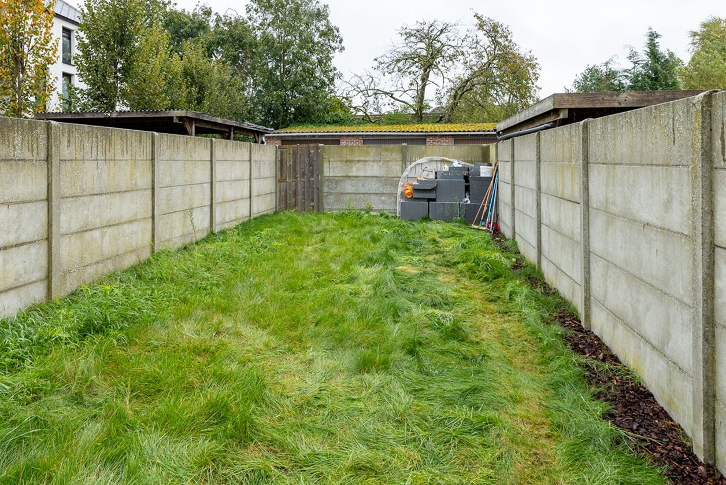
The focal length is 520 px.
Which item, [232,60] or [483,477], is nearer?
[483,477]

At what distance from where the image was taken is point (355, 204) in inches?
481

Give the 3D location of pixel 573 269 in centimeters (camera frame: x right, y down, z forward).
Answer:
(181, 21, 483)

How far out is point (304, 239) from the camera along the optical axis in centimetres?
814

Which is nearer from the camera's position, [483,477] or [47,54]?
[483,477]

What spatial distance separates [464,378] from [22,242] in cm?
329

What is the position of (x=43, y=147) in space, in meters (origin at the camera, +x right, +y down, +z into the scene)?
(-2.55, -0.75, 3.79)

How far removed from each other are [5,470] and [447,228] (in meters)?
8.19

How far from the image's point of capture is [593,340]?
14.0 feet

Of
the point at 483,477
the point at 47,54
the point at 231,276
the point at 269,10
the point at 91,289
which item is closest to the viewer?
the point at 483,477

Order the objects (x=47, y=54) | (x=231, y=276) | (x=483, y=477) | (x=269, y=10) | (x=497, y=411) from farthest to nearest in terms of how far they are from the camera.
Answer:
1. (x=269, y=10)
2. (x=47, y=54)
3. (x=231, y=276)
4. (x=497, y=411)
5. (x=483, y=477)

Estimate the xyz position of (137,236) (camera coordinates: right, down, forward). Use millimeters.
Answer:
(-2515, -71, 5494)

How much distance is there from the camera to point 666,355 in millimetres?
2941

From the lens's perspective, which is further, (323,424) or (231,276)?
(231,276)

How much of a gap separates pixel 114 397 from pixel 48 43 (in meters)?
11.0

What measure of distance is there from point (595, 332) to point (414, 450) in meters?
2.39

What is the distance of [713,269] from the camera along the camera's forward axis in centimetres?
239

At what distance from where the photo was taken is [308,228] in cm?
929

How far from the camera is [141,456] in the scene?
2.24 metres

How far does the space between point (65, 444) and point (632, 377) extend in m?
3.19

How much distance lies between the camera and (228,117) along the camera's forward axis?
79.9 ft

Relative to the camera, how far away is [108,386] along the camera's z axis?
2911 mm

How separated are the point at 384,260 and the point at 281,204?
5816 millimetres
